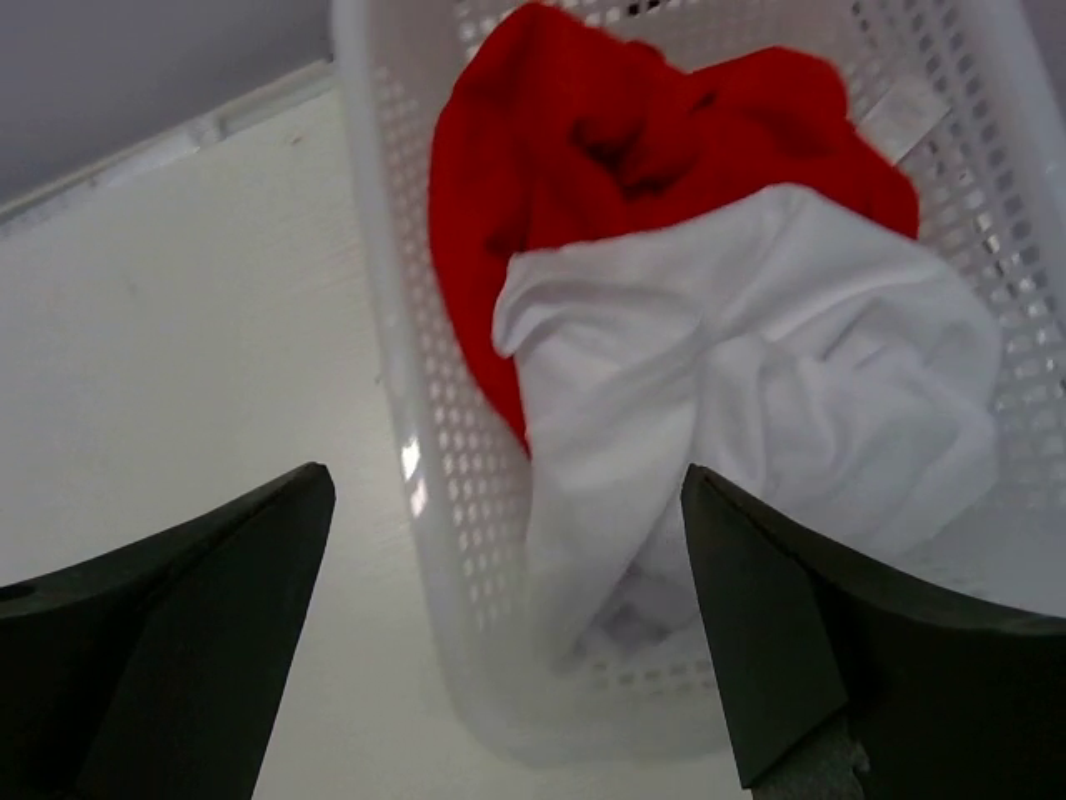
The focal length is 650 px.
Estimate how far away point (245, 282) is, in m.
0.379
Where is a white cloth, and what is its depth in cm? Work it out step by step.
Location: (775, 342)
Endpoints: (532, 462), (1000, 337)
Apparent size = √((1000 − 532)² + (462 − 337)²) = 484 px
Real size ≈ 19.9 cm
Depth = focal length × real size ÷ apparent size = 650 × 19.9 ÷ 484 = 26.7 cm
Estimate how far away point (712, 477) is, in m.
0.135
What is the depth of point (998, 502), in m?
0.287
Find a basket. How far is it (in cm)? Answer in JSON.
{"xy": [986, 170], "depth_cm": 27.1}
